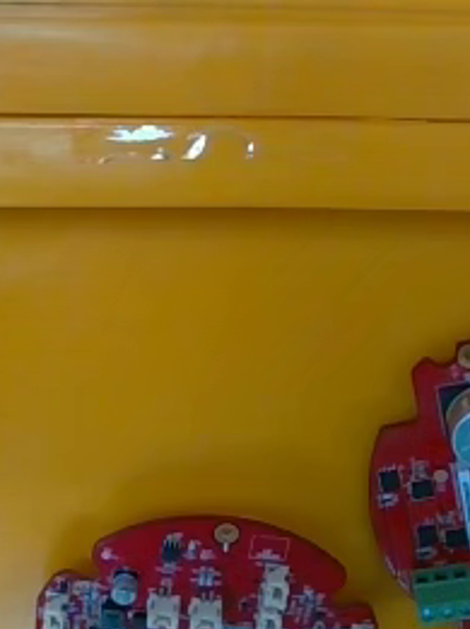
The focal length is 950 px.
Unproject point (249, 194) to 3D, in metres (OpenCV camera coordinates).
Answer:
(0.002, -0.020, 0.164)

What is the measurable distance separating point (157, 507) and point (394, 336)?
3.02 inches

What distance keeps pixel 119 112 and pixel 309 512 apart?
0.133 meters

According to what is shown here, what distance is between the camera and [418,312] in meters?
0.240

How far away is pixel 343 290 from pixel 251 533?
0.216ft

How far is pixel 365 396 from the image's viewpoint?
245 millimetres

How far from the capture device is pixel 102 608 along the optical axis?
9.60 inches

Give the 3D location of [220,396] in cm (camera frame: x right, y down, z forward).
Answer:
(-0.4, 2.1, 24.3)

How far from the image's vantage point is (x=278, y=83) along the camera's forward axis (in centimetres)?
16.1

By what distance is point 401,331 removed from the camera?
0.791ft

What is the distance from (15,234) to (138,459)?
0.216 feet

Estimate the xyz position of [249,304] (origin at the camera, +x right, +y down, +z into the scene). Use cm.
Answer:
(0.3, -0.2, 23.7)

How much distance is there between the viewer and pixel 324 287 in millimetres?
237

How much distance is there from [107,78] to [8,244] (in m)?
0.081

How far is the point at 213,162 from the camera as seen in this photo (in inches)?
6.39

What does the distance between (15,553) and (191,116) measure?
143 millimetres

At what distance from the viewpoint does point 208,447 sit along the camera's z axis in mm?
247

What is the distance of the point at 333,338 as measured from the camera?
24.1 cm
